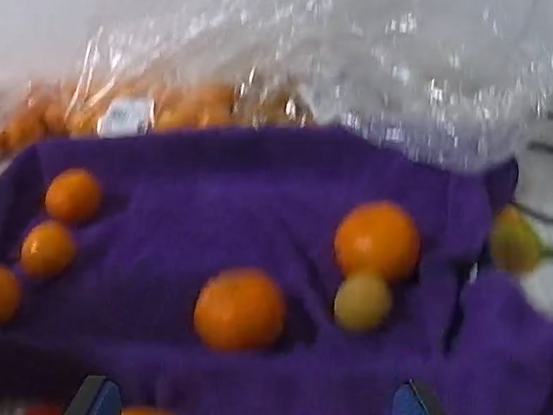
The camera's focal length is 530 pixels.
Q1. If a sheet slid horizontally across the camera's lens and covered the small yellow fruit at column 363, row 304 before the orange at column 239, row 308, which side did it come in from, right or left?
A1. right

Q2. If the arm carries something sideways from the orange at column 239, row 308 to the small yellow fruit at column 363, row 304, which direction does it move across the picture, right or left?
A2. right

